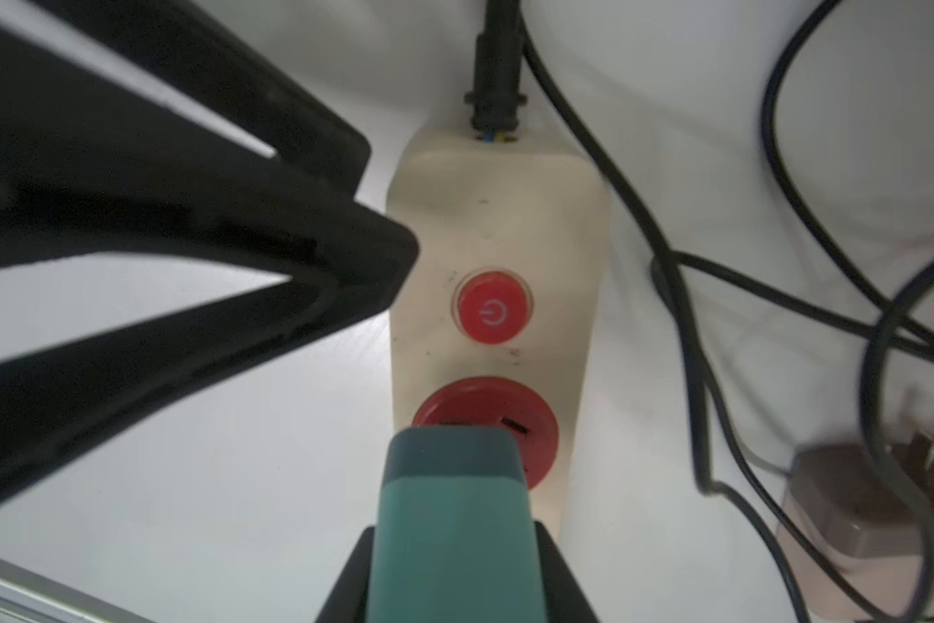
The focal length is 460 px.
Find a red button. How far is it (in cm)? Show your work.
Pixel: (494, 304)
Opposite edges: (465, 333), (519, 279)
Size in the image = √((519 - 465)² + (333 - 279)²) = 76 px
Actual size ≈ 1.5 cm
Distance = focal length · actual size / size in the image = 460 · 1.5 / 76 = 9.1 cm
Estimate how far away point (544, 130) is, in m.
0.108
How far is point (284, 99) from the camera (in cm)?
6.6
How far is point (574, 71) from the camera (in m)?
0.103
